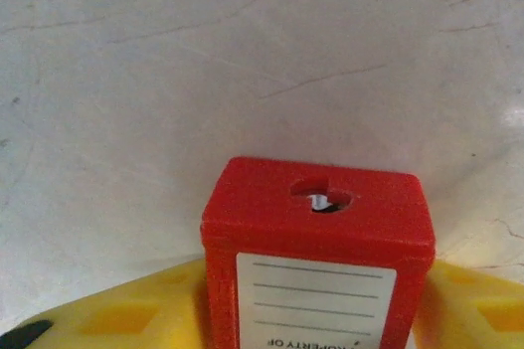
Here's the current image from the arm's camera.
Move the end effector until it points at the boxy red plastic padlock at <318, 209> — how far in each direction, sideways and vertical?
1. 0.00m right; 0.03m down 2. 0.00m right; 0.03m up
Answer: 2
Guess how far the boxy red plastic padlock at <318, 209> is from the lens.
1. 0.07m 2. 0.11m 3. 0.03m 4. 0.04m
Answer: 1
